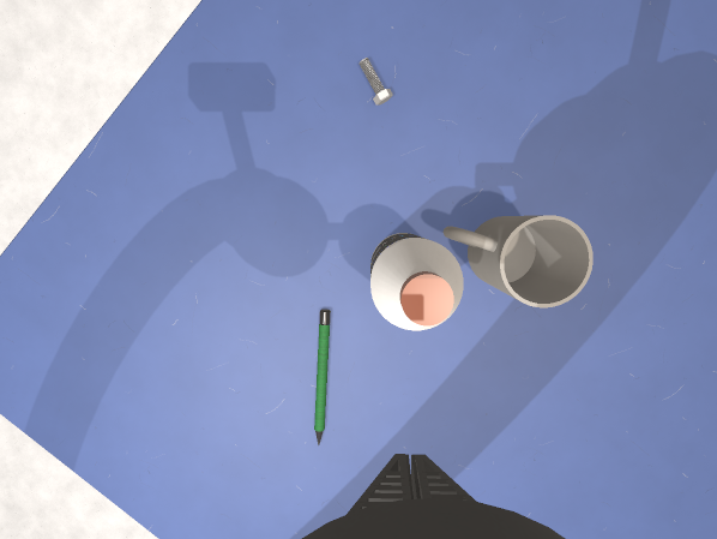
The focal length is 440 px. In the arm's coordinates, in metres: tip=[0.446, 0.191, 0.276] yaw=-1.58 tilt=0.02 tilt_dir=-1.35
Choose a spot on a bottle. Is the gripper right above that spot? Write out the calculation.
Bottle: at (421, 288)
Going straight down, the gripper lands at: (383, 304)
Gap right in the image: about 0.016 m
Gap up in the image: about 0.046 m
Image right, in the arm's axes = (cos(yaw), sin(yaw)) = (cos(-1.58), sin(-1.58)) = (-0.009, -1.000)
Image up, in the arm's axes = (-sin(yaw), cos(yaw)) = (1.000, -0.009)
Move = gap right * image right + gap up * image up = 0.016 * (-0.009, -1.000) + 0.046 * (1.000, -0.009) = (0.046, -0.016) m
New position = tip + move = (0.446, 0.191) + (0.046, -0.016) = (0.492, 0.175) m
Length of the move = sqrt(0.046^2 + (-0.016)^2) = 0.049 m
Lined up (within 0.02 m)? 0.049 >= 0.02, so no
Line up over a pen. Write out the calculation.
Pen: at (321, 372)
Going straight down, the gripper lands at: (383, 304)
Gap right in the image: about -0.062 m
Gap up in the image: about -0.068 m
Image right, in the arm's axes = (cos(yaw), sin(yaw)) = (cos(-1.58), sin(-1.58)) = (-0.009, -1.000)
Image up, in the arm's axes = (-sin(yaw), cos(yaw)) = (1.000, -0.009)
Move = gap right * image right + gap up * image up = -0.062 * (-0.009, -1.000) + (-0.068) * (1.000, -0.009) = (-0.067, 0.063) m
New position = tip + move = (0.446, 0.191) + (-0.067, 0.063) = (0.379, 0.254) m
Length of the move = sqrt((-0.067)^2 + 0.063^2) = 0.092 m
Already lined up (within 0.02 m)? 0.092 >= 0.02, so no
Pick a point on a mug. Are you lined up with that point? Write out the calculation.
Mug: at (531, 257)
Going straight down, the gripper lands at: (383, 304)
Gap right in the image: about 0.145 m
Gap up in the image: about 0.047 m
Image right, in the arm's axes = (cos(yaw), sin(yaw)) = (cos(-1.58), sin(-1.58)) = (-0.009, -1.000)
Image up, in the arm's axes = (-sin(yaw), cos(yaw)) = (1.000, -0.009)
Move = gap right * image right + gap up * image up = 0.145 * (-0.009, -1.000) + 0.047 * (1.000, -0.009) = (0.046, -0.145) m
New position = tip + move = (0.446, 0.191) + (0.046, -0.145) = (0.492, 0.046) m
Length of the move = sqrt(0.046^2 + (-0.145)^2) = 0.152 m
Lined up (within 0.02 m)? 0.152 >= 0.02, so no
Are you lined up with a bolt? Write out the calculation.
Bolt: at (375, 83)
Going straight down, the gripper lands at: (383, 304)
Gap right in the image: about -0.008 m
Gap up in the image: about 0.207 m
Image right, in the arm's axes = (cos(yaw), sin(yaw)) = (cos(-1.58), sin(-1.58)) = (-0.009, -1.000)
Image up, in the arm's axes = (-sin(yaw), cos(yaw)) = (1.000, -0.009)
Move = gap right * image right + gap up * image up = -0.008 * (-0.009, -1.000) + 0.207 * (1.000, -0.009) = (0.207, 0.006) m
New position = tip + move = (0.446, 0.191) + (0.207, 0.006) = (0.653, 0.197) m
Length of the move = sqrt(0.207^2 + 0.006^2) = 0.207 m
Lined up (within 0.02 m)? 0.207 >= 0.02, so no
